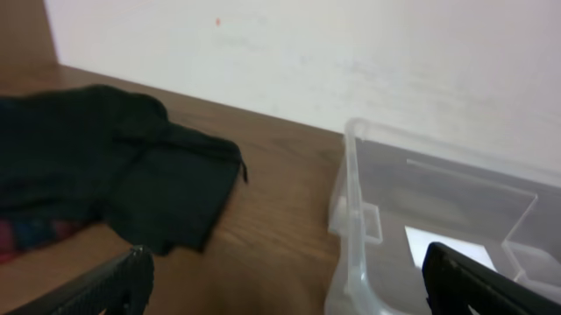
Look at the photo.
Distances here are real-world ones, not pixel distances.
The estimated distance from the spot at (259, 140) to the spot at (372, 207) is 0.237 meters.
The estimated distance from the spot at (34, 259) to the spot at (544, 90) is 0.820 meters.
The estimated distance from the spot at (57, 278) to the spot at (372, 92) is 0.558 meters.
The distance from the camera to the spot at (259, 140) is 0.541 meters.
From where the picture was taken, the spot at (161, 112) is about 0.412 meters away.
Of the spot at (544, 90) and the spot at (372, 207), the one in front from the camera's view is the spot at (372, 207).
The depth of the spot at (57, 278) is 0.271 meters.
